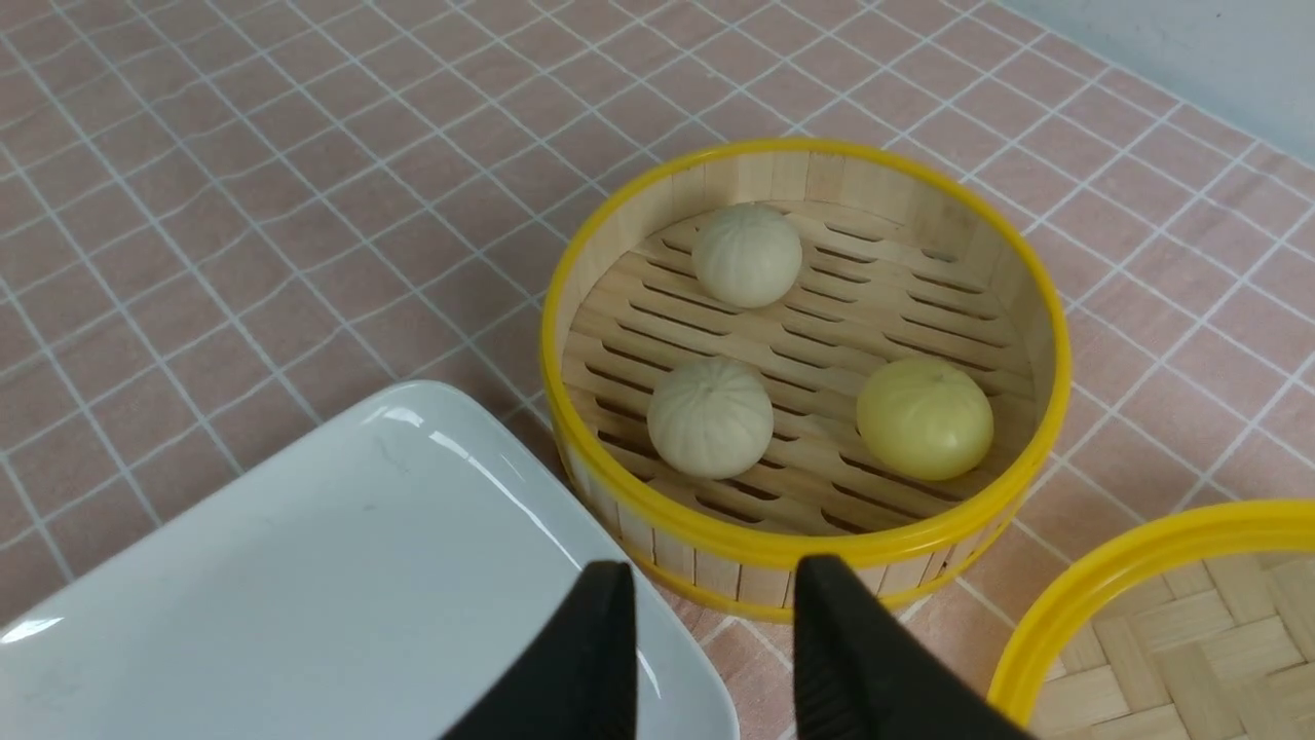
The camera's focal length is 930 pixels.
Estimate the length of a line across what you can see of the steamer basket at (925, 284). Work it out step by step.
Physical size ≈ 21.7 cm
Edges: (550, 411), (1066, 339)
Size in the image = sqrt((1066 - 550)^2 + (411 - 339)^2) = 521 px
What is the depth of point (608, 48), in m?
0.630
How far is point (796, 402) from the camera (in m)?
0.422
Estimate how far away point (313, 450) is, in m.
0.423
